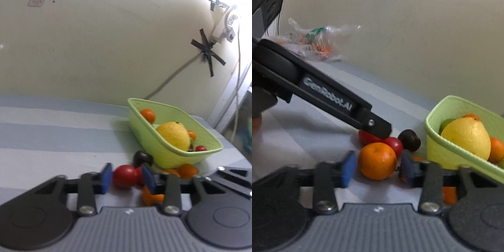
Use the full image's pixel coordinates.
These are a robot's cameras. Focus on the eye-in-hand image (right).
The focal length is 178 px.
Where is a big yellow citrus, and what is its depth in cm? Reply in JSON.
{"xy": [467, 140], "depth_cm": 17.3}
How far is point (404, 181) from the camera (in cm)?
17.8
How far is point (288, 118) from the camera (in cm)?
23.3
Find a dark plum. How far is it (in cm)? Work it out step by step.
Position in the image: (410, 139)
Edge pixels: (402, 131), (416, 150)
Size in the image = √((416 - 402)² + (150 - 131)²) = 24 px
Real size ≈ 2.9 cm
Depth = focal length × real size / size in the image = 178 × 2.9 / 24 = 21.5 cm
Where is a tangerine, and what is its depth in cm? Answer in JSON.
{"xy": [378, 161], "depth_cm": 16.0}
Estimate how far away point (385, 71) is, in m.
0.46
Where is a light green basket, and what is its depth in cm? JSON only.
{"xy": [453, 148], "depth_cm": 15.3}
